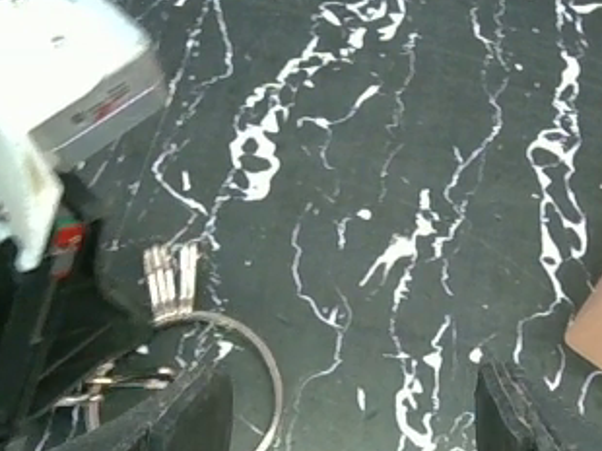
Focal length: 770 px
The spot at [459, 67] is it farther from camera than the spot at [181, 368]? Yes.
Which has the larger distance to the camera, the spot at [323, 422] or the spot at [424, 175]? The spot at [424, 175], it's more distant.
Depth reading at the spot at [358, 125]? Close to 41.2 centimetres.
